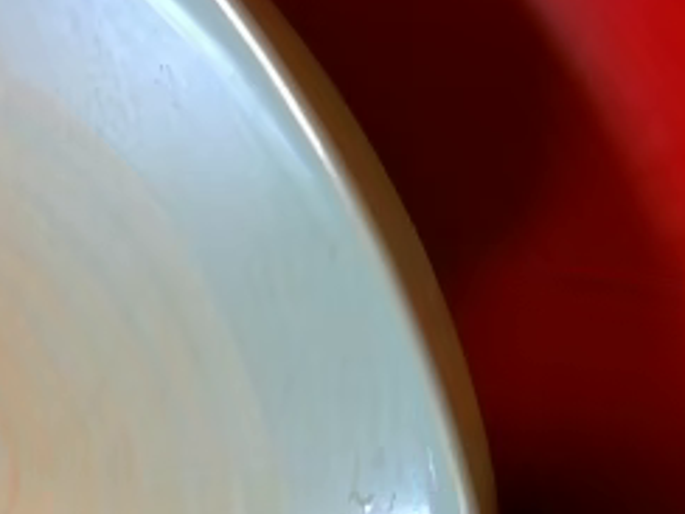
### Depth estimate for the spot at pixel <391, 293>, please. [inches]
Around 3.6 in.

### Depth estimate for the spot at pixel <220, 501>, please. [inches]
Around 4.6 in.

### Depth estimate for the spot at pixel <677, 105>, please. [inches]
Around 3.1 in.

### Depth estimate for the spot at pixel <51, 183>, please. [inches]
Around 4.6 in.

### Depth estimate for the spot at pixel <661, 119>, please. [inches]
Around 3.2 in.

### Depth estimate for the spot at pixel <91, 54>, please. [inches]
Around 4.2 in.

